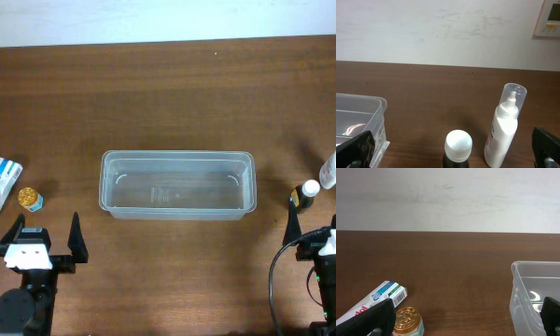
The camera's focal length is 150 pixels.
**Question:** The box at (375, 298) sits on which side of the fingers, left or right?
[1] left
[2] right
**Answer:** 1

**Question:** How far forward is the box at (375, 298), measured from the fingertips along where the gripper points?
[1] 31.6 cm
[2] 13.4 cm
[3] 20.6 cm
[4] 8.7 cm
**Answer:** 2

